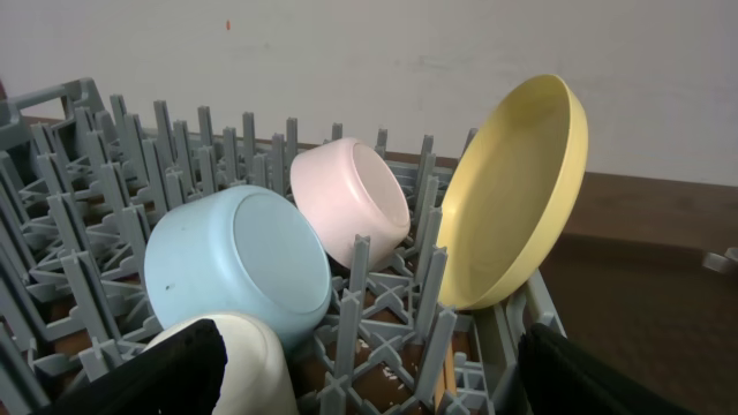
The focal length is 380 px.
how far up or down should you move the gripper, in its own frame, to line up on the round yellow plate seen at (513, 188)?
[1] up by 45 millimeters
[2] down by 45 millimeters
2
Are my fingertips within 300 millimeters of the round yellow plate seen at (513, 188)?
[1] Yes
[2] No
1
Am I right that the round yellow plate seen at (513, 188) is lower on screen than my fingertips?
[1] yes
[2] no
2
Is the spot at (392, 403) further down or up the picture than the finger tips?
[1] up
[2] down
2
